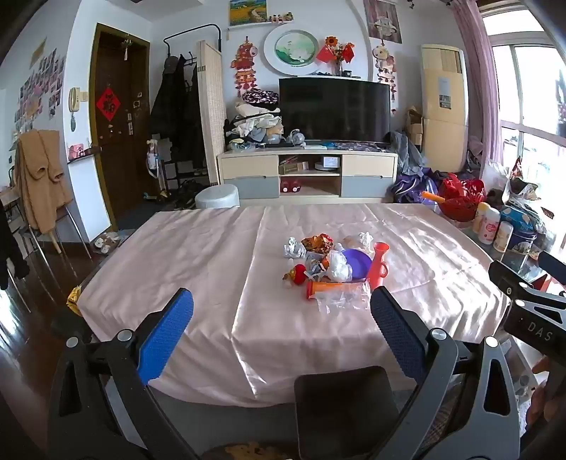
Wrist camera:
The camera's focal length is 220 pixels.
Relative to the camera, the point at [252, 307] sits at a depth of 34.0 centimetres.
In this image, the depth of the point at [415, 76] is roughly 160.3 centimetres.
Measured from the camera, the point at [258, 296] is 36.2 centimetres away.
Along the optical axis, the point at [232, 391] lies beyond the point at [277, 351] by 5.1 centimetres.
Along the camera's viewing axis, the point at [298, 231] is 57.3 centimetres out.
